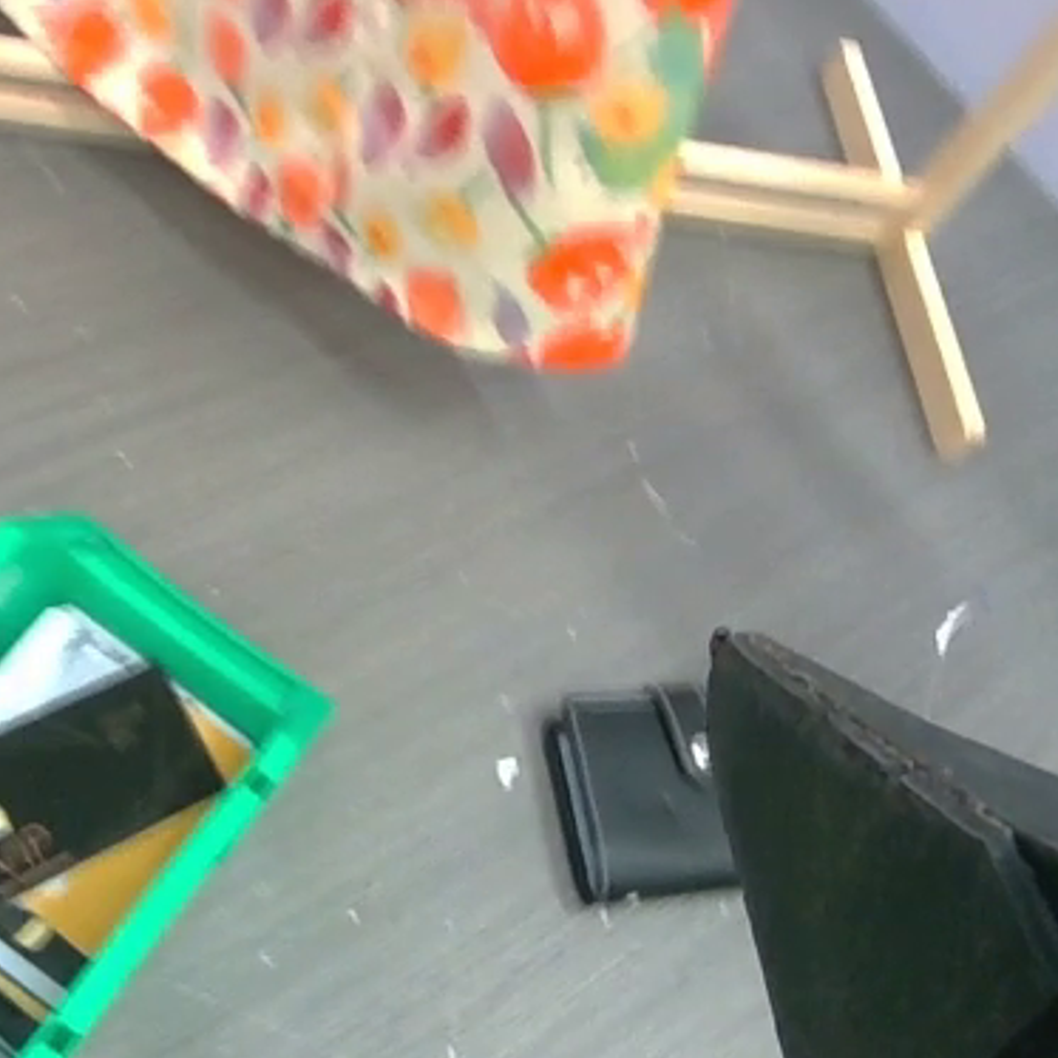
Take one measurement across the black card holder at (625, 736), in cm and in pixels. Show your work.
Real span: about 7.6 cm
Opposite edges: (618, 693), (657, 893)
Span in pixels = sqrt((657 - 618)^2 + (893 - 693)^2) = 204 px
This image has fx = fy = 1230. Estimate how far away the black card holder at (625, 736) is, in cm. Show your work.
Distance from the camera = focal length * real span / span in pixels = 1230 * 7.6 / 204 = 45.8 cm
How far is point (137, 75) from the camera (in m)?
0.518
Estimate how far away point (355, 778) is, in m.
0.460
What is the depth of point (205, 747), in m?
0.424
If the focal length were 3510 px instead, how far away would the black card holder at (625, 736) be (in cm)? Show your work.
Distance from the camera = focal length * real span / span in pixels = 3510 * 7.6 / 204 = 130.8 cm
